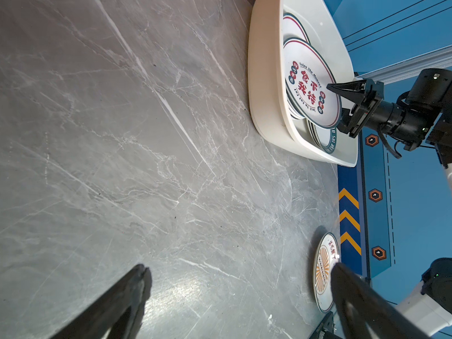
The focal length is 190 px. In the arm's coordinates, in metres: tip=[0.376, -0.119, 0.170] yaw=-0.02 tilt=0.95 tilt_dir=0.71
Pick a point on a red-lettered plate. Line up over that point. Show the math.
Red-lettered plate: at (310, 87)
Spot straight below the gripper: (129, 230)
Offset right in the image ≈ 0.336 m
Offset up in the image ≈ 0.252 m
Image right, in the arm's axes = (cos(yaw), sin(yaw)) = (cos(-0.02), sin(-0.02)) = (1.000, -0.020)
Image up, in the arm's axes = (-sin(yaw), cos(yaw)) = (0.020, 1.000)
Move = offset right × image right + offset up × image up = 0.336 × (1.000, -0.020) + 0.252 × (0.020, 1.000) = (0.341, 0.245) m
New position = tip + move = (0.376, -0.119) + (0.341, 0.245) = (0.717, 0.126) m
Distance to move = √(0.341² + 0.245²) = 0.420 m
Lined up already (within 0.02 m)? 0.420 ≥ 0.02, so no
